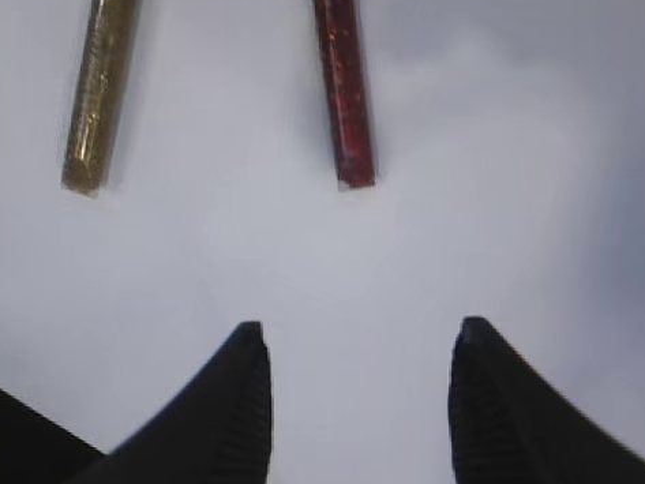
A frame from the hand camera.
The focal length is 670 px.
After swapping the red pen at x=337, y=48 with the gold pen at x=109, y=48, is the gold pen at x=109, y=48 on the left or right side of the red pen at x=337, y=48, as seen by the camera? Right
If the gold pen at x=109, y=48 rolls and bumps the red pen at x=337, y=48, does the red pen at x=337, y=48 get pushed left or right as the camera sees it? Right
